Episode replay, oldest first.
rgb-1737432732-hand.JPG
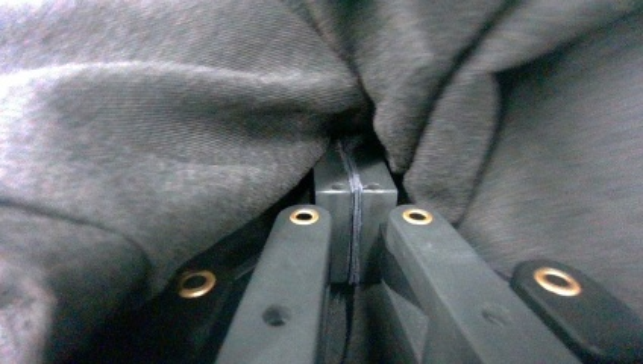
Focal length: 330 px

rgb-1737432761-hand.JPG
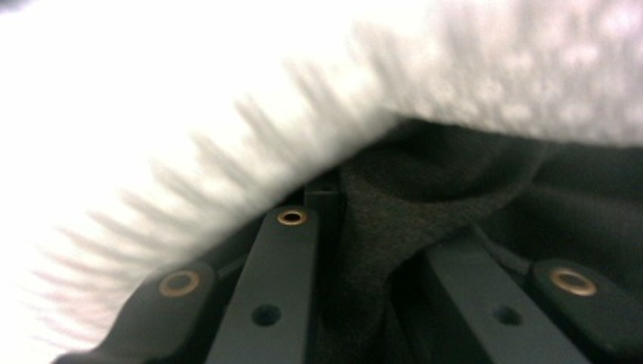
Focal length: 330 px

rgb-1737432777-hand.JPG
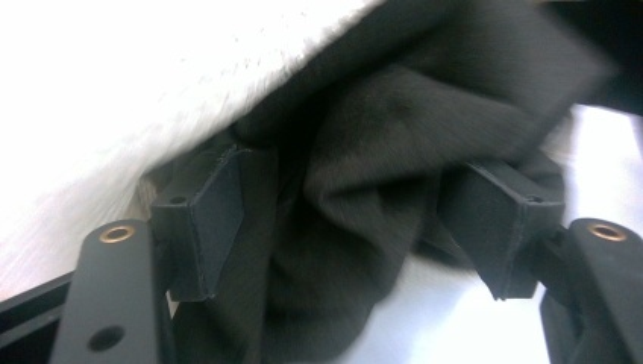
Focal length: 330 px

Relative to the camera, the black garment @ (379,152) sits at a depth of 9.1 cm.
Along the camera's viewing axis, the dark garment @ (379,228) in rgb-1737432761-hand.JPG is 7.4 cm out.
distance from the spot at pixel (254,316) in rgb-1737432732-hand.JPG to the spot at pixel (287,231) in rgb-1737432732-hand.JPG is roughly 2.4 cm
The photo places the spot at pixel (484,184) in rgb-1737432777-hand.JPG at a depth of 8.7 cm.
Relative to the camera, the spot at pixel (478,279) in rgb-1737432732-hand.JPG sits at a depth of 6.1 cm.
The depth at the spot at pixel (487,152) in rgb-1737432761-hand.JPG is 7.7 cm.
